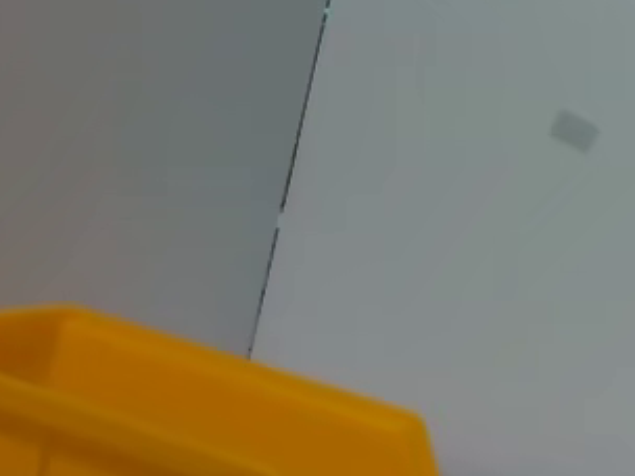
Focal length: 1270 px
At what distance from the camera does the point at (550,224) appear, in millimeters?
Around 865 mm.

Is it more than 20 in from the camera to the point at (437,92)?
Yep.

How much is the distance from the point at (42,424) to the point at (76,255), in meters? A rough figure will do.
The distance is about 0.28 m.

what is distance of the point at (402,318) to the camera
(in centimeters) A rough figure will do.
Close to 90 cm.

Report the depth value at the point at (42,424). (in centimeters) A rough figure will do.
Estimated at 45 cm.

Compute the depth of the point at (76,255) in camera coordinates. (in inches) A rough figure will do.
Close to 28 in.

